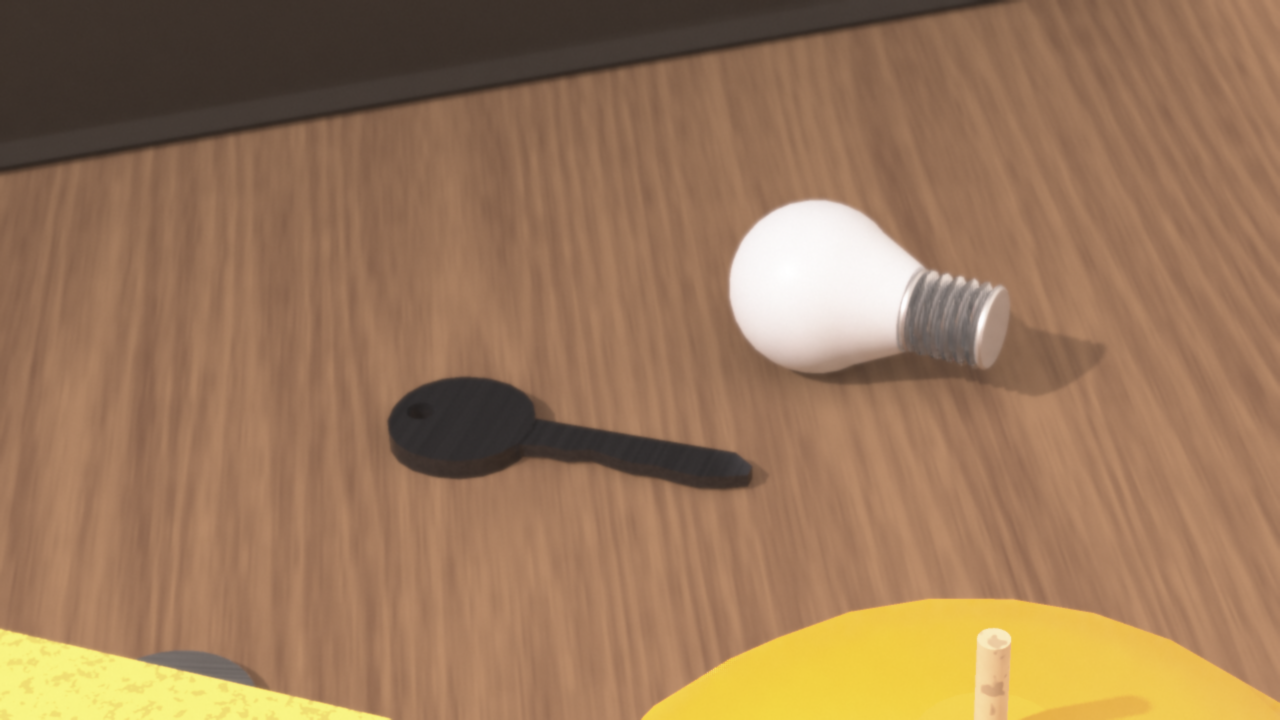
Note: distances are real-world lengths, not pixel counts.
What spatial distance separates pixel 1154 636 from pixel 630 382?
166 millimetres

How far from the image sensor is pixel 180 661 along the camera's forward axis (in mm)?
342

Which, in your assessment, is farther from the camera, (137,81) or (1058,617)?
(137,81)

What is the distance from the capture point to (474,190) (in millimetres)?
439

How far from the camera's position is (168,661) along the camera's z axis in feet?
1.123

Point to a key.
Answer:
[510,431]

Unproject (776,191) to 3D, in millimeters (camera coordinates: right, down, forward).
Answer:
(21, -26, 435)

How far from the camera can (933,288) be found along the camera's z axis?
37.9 centimetres

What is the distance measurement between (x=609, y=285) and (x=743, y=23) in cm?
7.6

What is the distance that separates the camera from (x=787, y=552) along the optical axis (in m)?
0.359

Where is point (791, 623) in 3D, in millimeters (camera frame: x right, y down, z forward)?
(19, 33, 347)

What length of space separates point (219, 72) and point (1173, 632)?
18.4cm

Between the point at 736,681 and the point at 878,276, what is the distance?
0.509 ft

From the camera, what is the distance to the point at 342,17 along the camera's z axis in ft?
1.455

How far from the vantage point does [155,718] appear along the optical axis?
0.297 m

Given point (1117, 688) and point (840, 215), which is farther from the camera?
point (840, 215)

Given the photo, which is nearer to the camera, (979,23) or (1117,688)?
(1117,688)

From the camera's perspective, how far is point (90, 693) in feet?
0.985
